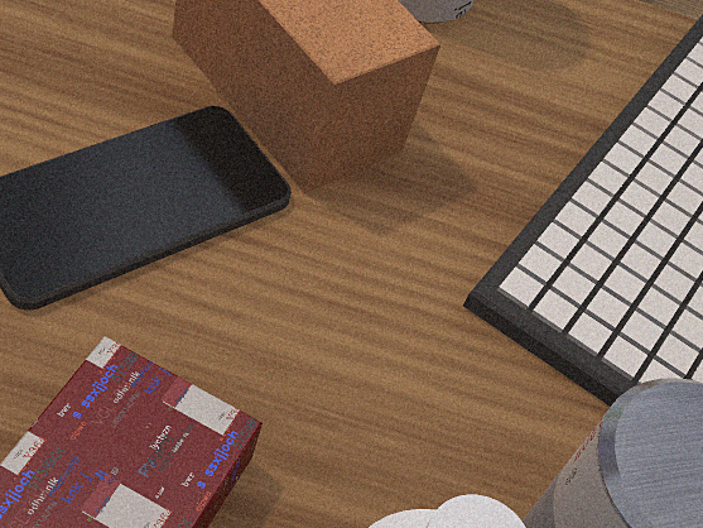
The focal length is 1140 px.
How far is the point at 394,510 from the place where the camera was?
0.464m

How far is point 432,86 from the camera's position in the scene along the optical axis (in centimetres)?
62.6

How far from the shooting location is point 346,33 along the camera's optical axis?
0.522 m

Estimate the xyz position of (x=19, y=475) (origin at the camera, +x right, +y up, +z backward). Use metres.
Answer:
(-0.119, -0.076, -0.407)

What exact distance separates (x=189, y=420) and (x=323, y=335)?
0.309 feet

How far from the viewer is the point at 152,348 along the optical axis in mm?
487

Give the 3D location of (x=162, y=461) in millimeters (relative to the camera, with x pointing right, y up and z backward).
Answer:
(-70, -73, -422)

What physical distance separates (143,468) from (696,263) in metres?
0.296

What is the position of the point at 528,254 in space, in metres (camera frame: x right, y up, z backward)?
(0.084, 0.005, -0.543)

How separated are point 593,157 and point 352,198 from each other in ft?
0.438

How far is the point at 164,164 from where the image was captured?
0.540m

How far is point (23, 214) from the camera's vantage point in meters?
0.505

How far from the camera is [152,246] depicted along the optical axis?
509 millimetres

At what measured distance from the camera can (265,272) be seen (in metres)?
0.524

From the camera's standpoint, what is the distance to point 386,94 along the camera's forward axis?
53.6 centimetres
